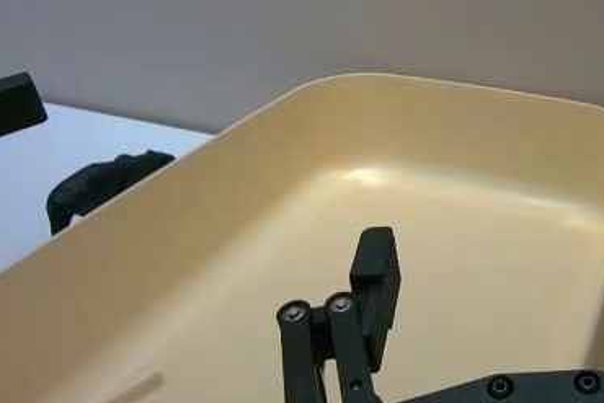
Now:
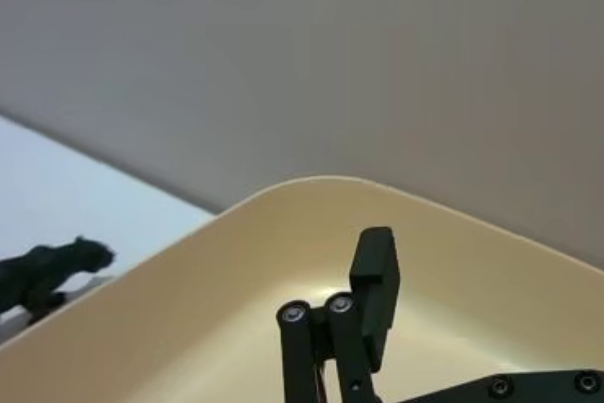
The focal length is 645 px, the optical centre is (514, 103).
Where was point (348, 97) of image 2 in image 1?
[358, 5]
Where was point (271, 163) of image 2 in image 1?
[294, 83]
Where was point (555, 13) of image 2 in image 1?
out of view
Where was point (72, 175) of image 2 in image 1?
[113, 131]
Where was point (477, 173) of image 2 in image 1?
[471, 45]
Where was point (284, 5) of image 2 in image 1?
out of view
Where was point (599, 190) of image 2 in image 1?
[567, 33]
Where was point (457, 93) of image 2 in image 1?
out of view
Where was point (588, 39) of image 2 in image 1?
out of view
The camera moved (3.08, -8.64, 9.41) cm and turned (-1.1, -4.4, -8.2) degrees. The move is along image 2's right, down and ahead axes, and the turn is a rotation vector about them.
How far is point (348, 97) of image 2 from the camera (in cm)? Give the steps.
Match in image 1: (358, 5)
Lens distortion: small
Without the rotation = (358, 5) rotated by (1.1, 4.4, 8.2) degrees = (425, -24)
Shift in y = -24 − 97 = -121 px
Pixels from centre = -24 − 103 = -127 px
Depth = (focal length × move down − pixels from centre × move ahead) ÷ shift = (645 × (-8.64) − (-127) × 9.41) ÷ (-121) = (-5572.8 − (-1195.07)) ÷ (-121) = -4377.73 ÷ (-121) = 36.2 cm
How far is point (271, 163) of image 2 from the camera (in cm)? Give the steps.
Match in image 1: (294, 83)
Lens distortion: small
Without the rotation = (294, 83) rotated by (1.1, 4.4, 8.2) degrees = (353, 44)
Shift in y = 44 − 163 = -119 px
Pixels from centre = 44 − 103 = -59 px
Depth = (focal length × move down − pixels from centre × move ahead) ÷ shift = (645 × (-8.64) − (-59) × 9.41) ÷ (-119) = (-5572.8 − (-555.19)) ÷ (-119) = -5017.61 ÷ (-119) = 42.2 cm
